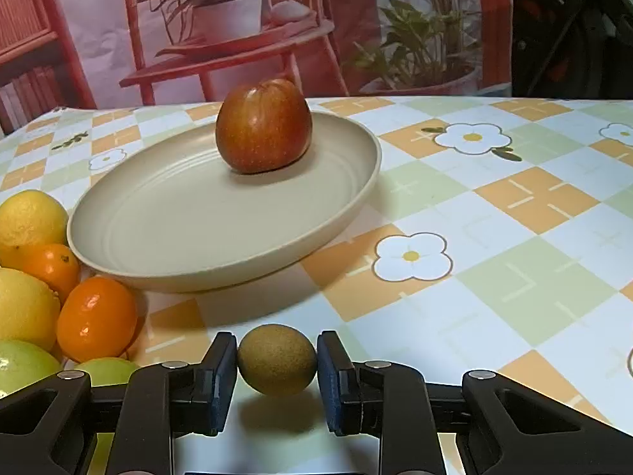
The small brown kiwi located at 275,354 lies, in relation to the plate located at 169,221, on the right side of it in the image.
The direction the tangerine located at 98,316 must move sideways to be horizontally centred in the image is right.
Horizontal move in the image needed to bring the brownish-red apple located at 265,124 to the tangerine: left.
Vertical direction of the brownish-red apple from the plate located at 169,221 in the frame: up
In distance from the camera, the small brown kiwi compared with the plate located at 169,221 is closer.
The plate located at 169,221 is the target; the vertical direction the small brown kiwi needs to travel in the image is up.
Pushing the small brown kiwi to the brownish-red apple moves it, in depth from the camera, farther
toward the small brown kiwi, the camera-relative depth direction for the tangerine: closer
